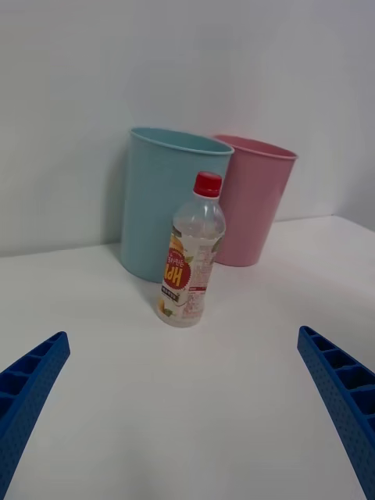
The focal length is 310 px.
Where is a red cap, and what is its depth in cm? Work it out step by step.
Pixel: (208, 184)
Endpoints: (195, 181), (220, 187)
Apparent size = √((220 - 195)² + (187 - 181)²) = 26 px
Actual size ≈ 3.0 cm
Depth = focal length × actual size / apparent size = 310 × 3.0 / 26 = 35.8 cm
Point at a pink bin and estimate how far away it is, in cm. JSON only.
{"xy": [254, 183], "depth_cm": 53.1}
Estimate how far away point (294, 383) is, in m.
0.367
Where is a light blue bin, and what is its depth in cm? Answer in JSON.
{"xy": [160, 173], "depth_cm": 42.6}
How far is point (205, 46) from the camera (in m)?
0.515
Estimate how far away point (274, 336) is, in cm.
44.2
